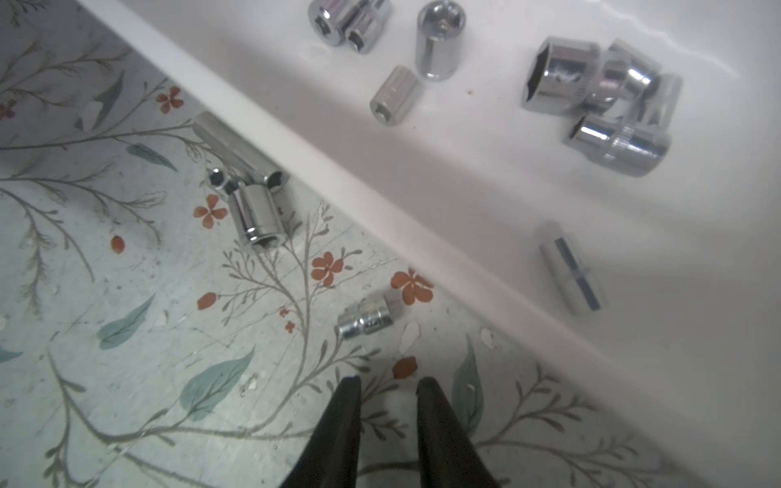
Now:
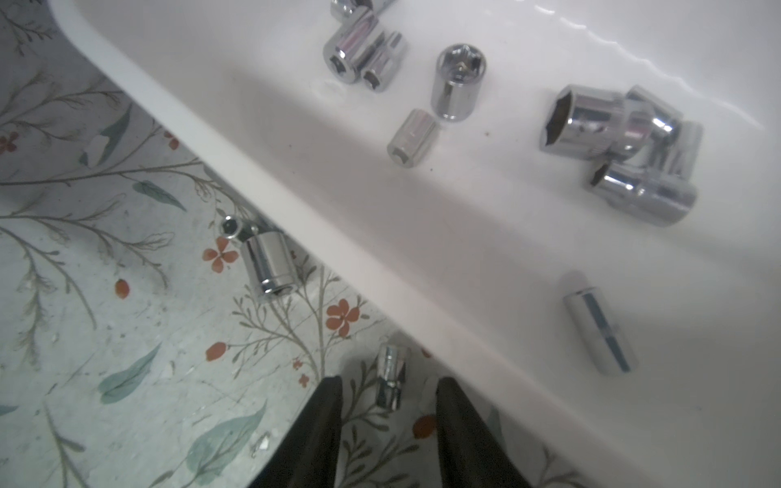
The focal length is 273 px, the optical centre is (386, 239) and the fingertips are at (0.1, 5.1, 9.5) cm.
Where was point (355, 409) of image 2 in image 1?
[338, 352]
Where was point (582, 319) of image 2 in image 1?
[555, 263]
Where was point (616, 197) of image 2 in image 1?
[592, 149]
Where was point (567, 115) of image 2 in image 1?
[544, 67]
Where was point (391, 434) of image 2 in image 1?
[372, 375]
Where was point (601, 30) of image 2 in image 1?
out of view
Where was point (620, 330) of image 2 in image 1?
[591, 271]
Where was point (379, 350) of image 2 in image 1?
[361, 298]
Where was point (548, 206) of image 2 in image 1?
[527, 161]
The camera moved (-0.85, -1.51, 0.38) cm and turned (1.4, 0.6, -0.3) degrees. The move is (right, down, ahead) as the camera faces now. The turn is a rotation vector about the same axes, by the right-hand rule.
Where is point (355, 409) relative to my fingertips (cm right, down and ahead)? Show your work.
Same point in image 1: (338, 352)
Lens distortion: small
With the camera's turn undone = (338, 352) rotated by (-1.4, -0.6, 0.3) degrees = (334, 360)
Shift in y = 360 - 409 = -49 px
Pixels from centre = 360 - 239 = 121 px
Depth = (focal length · move down - pixels from centre · move ahead) / shift = (273 · (-1.51) - 121 · 0.38) / (-49) = (-412.23 - 45.98) / (-49) = -458.21 / (-49) = 9.4 cm
Right of the camera ≈ -1.1 cm
Down from the camera ≈ 5.4 cm
Offset = (right, down, depth) - fingertips = (-1.1, 5.4, 9.4) - (0.1, 5.1, 9.5) = (-1.2, 0.3, -0.1) cm
Would closing now pinch that exact spot? yes
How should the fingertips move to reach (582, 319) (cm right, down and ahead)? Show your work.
Same point in image 1: (555, 263)
Lens distortion: small, but non-square pixels can throw off triangulation
Depth ≈ 9.8 cm
Right of the camera ≈ 7.0 cm
Down from the camera ≈ 2.7 cm
Offset = (right, down, depth) - fingertips = (7.0, 2.7, 9.8) - (0.1, 5.1, 9.5) = (6.9, -2.4, 0.3) cm
Would closing now pinch that exact spot? no
